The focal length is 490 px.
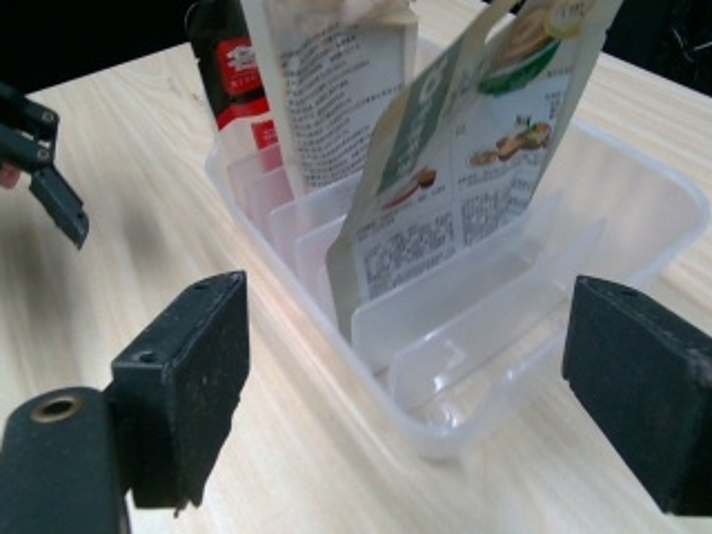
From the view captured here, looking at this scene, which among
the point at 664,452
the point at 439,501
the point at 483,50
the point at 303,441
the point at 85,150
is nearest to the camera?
the point at 664,452

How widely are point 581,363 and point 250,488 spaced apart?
17.3cm

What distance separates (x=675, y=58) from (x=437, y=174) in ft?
4.988

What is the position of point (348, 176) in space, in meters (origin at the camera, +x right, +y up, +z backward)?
(-0.004, 0.047, -0.254)

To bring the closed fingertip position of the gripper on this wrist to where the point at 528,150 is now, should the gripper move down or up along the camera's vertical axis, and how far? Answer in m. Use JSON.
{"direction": "up", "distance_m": 0.056}

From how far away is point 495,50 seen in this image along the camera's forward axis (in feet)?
0.547

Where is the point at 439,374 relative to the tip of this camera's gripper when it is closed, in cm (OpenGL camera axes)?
(3.1, -4.6, -12.4)

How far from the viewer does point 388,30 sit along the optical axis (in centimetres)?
23.8

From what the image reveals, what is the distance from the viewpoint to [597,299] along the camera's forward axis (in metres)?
0.088

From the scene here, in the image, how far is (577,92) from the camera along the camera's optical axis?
7.41 inches

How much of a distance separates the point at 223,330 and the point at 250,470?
162 mm

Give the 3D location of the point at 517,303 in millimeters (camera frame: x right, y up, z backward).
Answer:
(79, -18, -235)

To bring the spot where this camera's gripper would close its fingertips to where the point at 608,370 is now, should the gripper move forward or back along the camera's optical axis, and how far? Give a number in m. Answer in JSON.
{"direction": "back", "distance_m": 0.028}

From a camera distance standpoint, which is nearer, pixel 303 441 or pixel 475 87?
pixel 475 87

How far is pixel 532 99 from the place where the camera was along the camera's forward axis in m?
0.187

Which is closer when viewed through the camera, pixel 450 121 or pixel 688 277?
pixel 450 121

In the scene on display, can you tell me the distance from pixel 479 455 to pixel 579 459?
0.044 metres

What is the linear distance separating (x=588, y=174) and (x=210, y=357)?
215mm

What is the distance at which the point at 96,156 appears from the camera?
15.60 inches

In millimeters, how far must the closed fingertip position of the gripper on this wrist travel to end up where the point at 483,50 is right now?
101

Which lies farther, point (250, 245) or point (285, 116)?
point (250, 245)

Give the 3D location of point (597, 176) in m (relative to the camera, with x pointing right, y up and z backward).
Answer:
(0.116, 0.043, -0.230)

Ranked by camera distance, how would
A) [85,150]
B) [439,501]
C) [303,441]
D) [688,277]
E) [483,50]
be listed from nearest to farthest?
[483,50], [439,501], [303,441], [688,277], [85,150]

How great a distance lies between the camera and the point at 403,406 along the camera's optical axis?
0.743ft

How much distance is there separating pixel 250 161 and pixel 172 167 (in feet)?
0.441

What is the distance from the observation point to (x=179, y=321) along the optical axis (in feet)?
0.253

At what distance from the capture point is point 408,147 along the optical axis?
0.174 meters
